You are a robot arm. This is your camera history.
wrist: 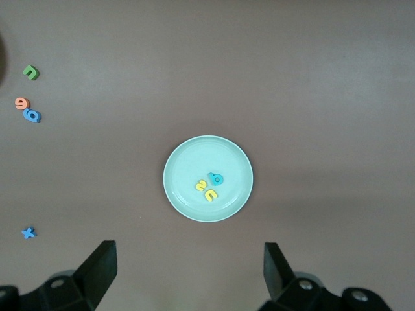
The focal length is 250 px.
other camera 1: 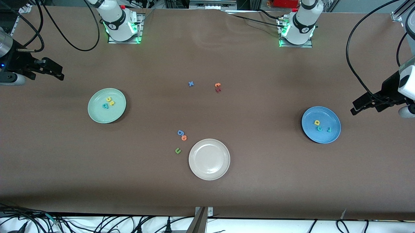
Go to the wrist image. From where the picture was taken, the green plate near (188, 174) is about 22.5 inches away.
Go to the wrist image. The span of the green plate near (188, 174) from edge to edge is 7.9 inches.
